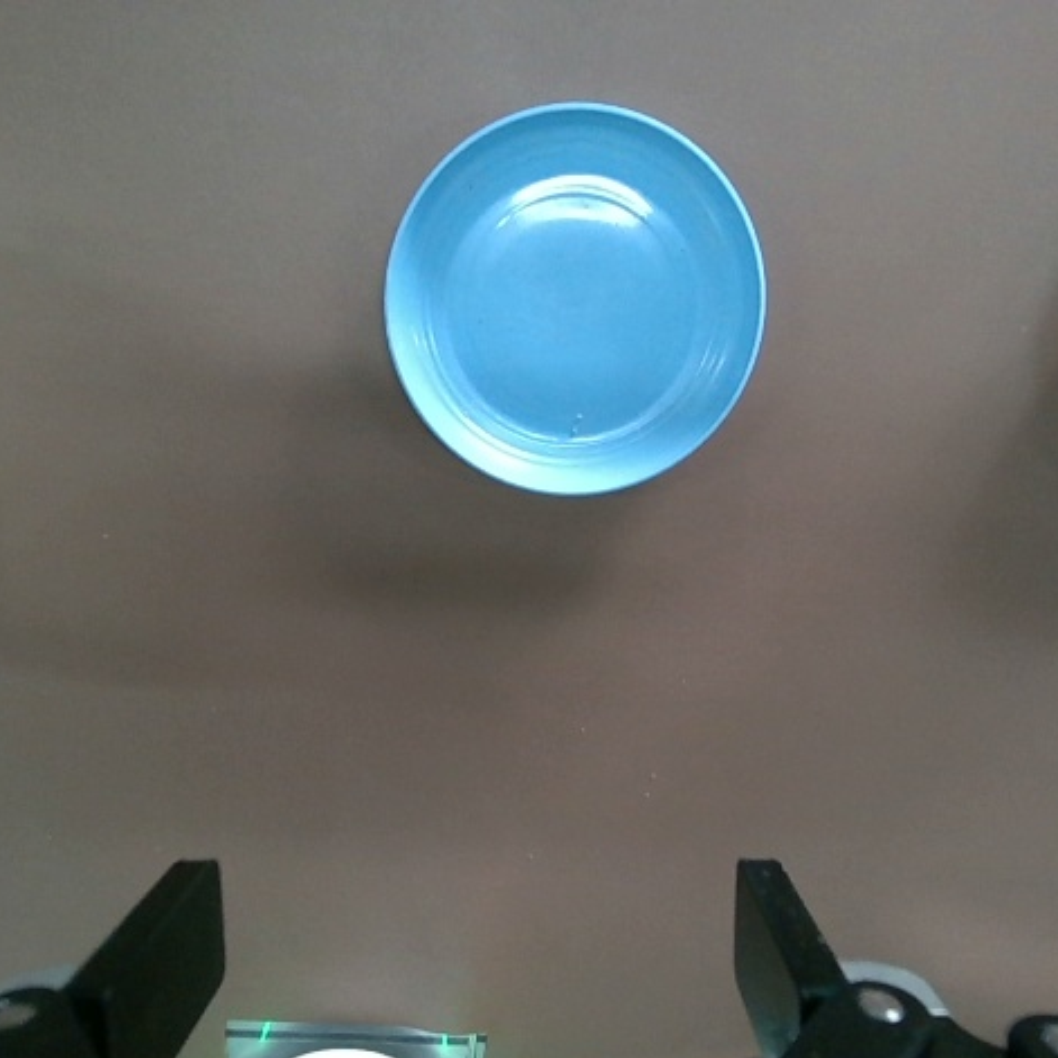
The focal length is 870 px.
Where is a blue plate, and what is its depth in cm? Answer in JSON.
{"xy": [578, 270], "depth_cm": 46.6}
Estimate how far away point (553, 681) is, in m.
0.561
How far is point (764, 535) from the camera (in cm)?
53.4
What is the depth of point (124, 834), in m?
0.584
